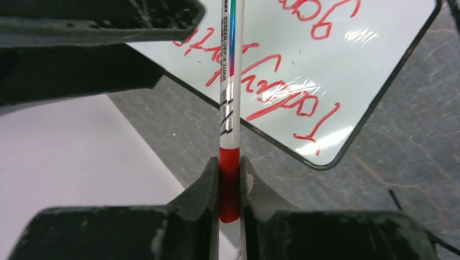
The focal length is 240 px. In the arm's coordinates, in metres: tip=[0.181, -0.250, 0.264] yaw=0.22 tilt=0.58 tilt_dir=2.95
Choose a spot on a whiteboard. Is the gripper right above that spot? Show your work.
Whiteboard: pixel (326, 47)
Spot straight below the gripper: (297, 80)
Gap right in the picture ≈ 0.016 m
Gap up in the picture ≈ 0.027 m
Picture right, in the arm's axes = (cos(yaw), sin(yaw)) = (cos(0.22), sin(0.22)) = (0.976, 0.218)
Picture up, in the arm's axes = (-sin(yaw), cos(yaw)) = (-0.218, 0.976)
Move = gap right × picture right + gap up × picture up = 0.016 × (0.976, 0.218) + 0.027 × (-0.218, 0.976) = (0.010, 0.030) m
Goal = tip + move = (0.181, -0.250) + (0.010, 0.030) = (0.191, -0.220) m
Distance to move = √(0.010² + 0.030²) = 0.032 m
Lined up (within 0.02 m)? 0.032 ≥ 0.02, so no
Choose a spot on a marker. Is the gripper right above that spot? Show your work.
Marker: pixel (234, 59)
Spot straight below the gripper: (297, 80)
Gap right in the picture ≈ 0.002 m
Gap up in the picture ≈ 0.065 m
Picture right, in the arm's axes = (cos(yaw), sin(yaw)) = (cos(0.22), sin(0.22)) = (0.976, 0.218)
Picture up, in the arm's axes = (-sin(yaw), cos(yaw)) = (-0.218, 0.976)
Move = gap right × picture right + gap up × picture up = 0.002 × (0.976, 0.218) + 0.065 × (-0.218, 0.976) = (-0.012, 0.064) m
Goal = tip + move = (0.181, -0.250) + (-0.012, 0.064) = (0.169, -0.186) m
Distance to move = √((-0.012)² + 0.064²) = 0.065 m
Lined up (within 0.02 m)? 0.065 ≥ 0.02, so no
